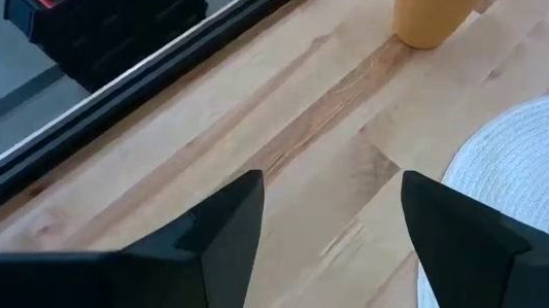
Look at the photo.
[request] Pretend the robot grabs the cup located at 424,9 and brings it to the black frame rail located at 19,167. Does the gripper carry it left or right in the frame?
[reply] left
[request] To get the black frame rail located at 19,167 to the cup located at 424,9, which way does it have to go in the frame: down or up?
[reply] up
